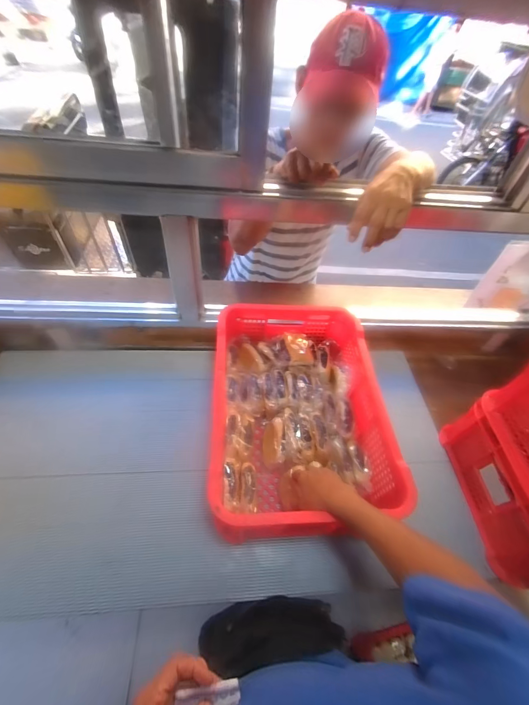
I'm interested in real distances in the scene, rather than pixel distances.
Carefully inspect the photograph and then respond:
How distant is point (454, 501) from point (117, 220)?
1.983 m

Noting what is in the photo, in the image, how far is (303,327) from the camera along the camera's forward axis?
880mm

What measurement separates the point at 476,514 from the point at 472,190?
2.470 ft

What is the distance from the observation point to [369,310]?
121.7 cm

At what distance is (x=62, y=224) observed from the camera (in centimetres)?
178.4

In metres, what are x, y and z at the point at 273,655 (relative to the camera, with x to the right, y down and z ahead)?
(0.012, 0.404, 0.415)

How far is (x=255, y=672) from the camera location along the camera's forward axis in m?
0.386

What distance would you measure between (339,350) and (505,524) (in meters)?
0.519

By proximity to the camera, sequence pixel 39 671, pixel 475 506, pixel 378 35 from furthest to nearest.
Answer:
pixel 39 671 > pixel 475 506 > pixel 378 35

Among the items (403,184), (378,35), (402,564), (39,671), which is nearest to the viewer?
(402,564)

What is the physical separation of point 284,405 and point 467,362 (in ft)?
2.246

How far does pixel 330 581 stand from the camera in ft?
1.979

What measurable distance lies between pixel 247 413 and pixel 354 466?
0.271 metres

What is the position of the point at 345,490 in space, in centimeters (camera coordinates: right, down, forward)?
(13.3, 22.8, 51.7)

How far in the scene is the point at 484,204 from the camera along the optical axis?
0.724 meters

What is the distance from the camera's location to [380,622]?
22.17 inches

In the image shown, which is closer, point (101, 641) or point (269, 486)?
point (269, 486)

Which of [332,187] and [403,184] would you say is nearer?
[403,184]

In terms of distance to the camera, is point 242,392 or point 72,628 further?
point 72,628

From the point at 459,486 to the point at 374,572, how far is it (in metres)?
0.345

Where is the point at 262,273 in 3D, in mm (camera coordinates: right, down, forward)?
(-9, -274, 1078)

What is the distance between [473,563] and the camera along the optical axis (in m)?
0.733

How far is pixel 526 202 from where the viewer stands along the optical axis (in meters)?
0.671
